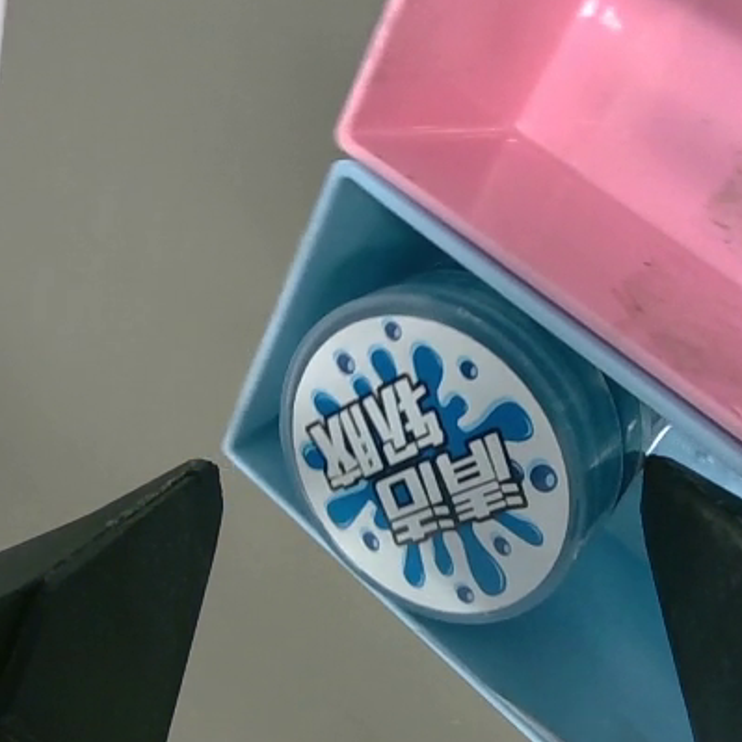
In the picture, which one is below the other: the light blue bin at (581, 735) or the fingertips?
The light blue bin at (581, 735).
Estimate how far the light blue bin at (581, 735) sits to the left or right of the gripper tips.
Right 3.1 cm.
